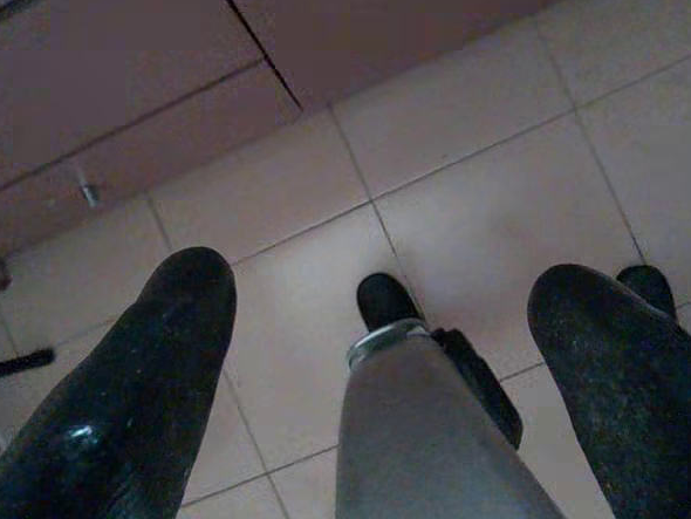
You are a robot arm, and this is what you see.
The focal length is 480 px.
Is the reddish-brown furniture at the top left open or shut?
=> Shut
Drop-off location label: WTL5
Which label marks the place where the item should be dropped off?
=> WTL5
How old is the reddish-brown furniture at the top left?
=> I can't tell its age from the photo.
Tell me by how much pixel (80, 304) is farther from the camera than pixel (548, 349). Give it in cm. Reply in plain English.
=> Just about 58.3 cm.
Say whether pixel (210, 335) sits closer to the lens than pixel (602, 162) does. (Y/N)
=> Y.
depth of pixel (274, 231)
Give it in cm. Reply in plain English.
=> Looks like 65.0 cm.
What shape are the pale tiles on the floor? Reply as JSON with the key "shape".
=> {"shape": "square"}
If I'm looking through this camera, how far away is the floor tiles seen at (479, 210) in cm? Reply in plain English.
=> I'd say 62.6 cm.
